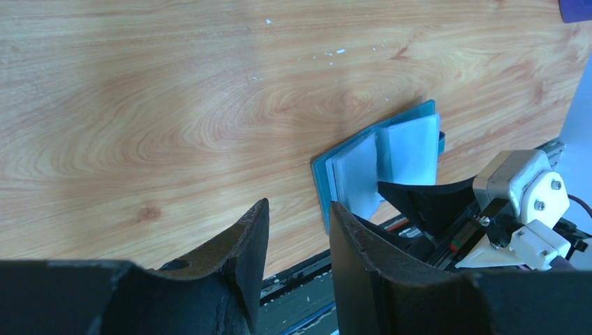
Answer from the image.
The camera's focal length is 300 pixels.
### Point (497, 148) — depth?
Around 48.4 cm.

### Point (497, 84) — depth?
Around 41.0 cm.

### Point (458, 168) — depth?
Around 43.9 cm.

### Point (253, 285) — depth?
Around 9.3 cm.

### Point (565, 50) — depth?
Around 48.3 cm.

